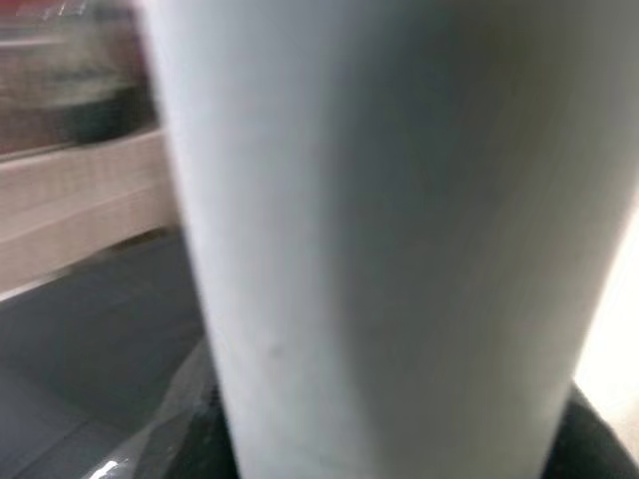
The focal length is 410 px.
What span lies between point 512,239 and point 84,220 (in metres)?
0.943

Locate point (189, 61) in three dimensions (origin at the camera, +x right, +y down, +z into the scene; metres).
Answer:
(-0.015, -0.020, 0.046)

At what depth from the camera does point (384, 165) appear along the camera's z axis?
4.3 centimetres

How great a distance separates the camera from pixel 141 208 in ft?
3.020

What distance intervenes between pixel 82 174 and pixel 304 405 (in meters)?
0.911

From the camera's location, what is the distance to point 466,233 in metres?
0.046

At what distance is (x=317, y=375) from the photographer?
0.056m

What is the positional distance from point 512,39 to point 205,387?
0.064m

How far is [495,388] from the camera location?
0.185ft

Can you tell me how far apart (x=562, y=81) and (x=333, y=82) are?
0.024 metres

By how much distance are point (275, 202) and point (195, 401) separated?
38 mm

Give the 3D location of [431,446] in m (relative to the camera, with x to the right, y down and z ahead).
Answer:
(0.017, 0.031, 0.060)

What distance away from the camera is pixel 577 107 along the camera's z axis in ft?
0.140

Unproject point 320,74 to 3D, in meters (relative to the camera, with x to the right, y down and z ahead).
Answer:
(0.000, -0.016, 0.041)

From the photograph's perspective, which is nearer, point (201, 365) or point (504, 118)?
point (504, 118)

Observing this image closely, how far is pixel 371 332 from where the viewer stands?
51mm

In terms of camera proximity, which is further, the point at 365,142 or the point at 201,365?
the point at 201,365

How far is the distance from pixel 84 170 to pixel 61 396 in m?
0.674

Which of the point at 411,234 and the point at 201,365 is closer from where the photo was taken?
the point at 411,234

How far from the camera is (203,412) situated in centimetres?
6.4

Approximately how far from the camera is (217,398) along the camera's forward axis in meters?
0.066
